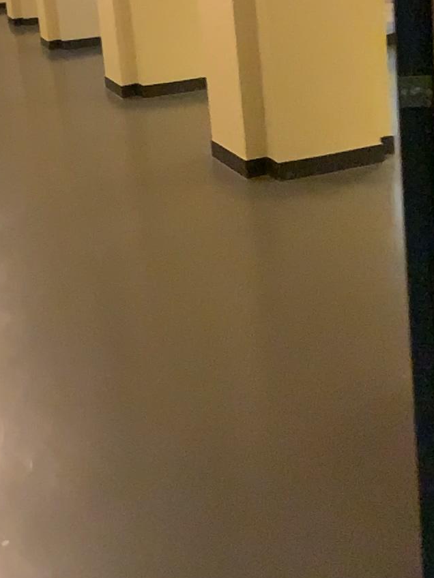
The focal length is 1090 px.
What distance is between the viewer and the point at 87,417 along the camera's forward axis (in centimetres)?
315

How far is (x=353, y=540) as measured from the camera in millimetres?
2503

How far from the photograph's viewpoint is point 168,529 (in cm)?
260

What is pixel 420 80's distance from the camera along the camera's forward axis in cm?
166

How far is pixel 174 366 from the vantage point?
342cm

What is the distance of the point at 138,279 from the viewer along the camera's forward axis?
419cm

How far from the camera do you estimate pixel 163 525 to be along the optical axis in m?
2.62

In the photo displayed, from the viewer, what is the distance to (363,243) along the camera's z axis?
4.34 meters

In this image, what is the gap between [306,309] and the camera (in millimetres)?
3752
